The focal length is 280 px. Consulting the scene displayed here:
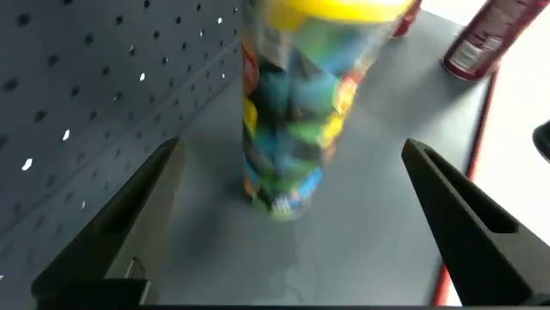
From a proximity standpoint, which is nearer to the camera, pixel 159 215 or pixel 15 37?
pixel 159 215

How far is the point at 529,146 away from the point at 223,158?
366mm

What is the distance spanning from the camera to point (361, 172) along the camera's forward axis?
0.290 m

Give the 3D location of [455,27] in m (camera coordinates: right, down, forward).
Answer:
(0.291, -0.215, 0.447)

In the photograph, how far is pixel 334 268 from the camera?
0.777ft

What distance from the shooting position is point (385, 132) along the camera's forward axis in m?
0.320

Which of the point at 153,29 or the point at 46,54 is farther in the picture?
the point at 153,29

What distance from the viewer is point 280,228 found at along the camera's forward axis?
0.831 ft

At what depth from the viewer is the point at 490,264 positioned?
75 millimetres

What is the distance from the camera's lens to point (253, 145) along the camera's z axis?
0.186 metres

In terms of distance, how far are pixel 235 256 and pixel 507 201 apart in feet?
0.938

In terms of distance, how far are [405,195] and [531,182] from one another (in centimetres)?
16.1

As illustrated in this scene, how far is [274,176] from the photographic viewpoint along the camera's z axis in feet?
0.658

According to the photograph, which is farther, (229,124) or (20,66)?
(229,124)

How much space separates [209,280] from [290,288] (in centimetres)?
6.6

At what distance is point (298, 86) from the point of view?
131mm

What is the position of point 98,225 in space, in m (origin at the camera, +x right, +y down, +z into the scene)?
(-0.049, 0.018, 0.078)

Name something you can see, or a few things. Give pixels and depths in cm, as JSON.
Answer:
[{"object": "green can", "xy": [296, 112], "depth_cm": 14.5}]
